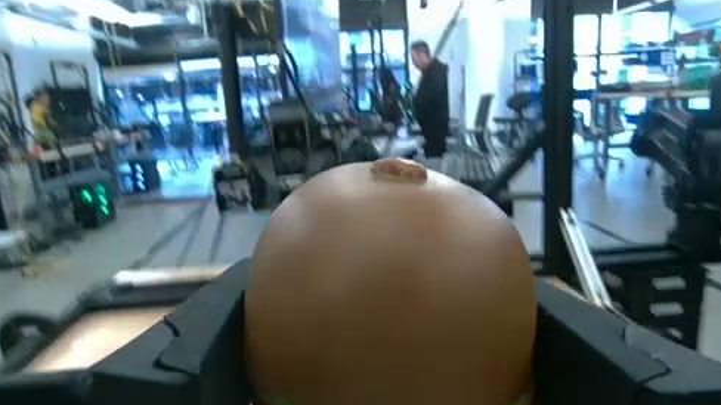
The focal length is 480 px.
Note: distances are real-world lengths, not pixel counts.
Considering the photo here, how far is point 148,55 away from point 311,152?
538.5cm

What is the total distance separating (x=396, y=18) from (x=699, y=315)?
15.513ft

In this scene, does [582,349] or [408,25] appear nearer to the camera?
[582,349]

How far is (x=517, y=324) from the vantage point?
0.075 m

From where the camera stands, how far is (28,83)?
179.79 inches

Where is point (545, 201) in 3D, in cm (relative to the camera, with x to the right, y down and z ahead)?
(28.6, -0.1, 74.8)

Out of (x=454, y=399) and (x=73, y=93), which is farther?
(x=73, y=93)

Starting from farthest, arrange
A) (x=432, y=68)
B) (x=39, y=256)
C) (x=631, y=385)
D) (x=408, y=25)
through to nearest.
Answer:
(x=408, y=25) → (x=432, y=68) → (x=39, y=256) → (x=631, y=385)

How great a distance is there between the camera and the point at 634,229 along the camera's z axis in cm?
344.5

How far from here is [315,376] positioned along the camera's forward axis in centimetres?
6.9

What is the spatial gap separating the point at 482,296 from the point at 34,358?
0.685 m

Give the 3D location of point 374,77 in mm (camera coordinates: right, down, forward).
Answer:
(143, -1315, 5061)

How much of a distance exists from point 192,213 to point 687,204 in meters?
4.768

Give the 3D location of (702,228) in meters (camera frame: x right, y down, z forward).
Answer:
(0.538, 0.041, 0.763)

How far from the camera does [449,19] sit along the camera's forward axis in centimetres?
506.2

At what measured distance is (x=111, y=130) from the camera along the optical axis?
5156 millimetres

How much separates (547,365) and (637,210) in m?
4.415

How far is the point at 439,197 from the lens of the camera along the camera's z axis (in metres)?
0.078

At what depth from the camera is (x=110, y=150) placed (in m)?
5.134

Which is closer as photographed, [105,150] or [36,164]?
[36,164]

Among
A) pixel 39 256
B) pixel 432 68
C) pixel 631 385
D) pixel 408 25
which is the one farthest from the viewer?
pixel 408 25

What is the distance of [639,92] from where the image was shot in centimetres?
482.2

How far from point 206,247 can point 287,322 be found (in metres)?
3.958
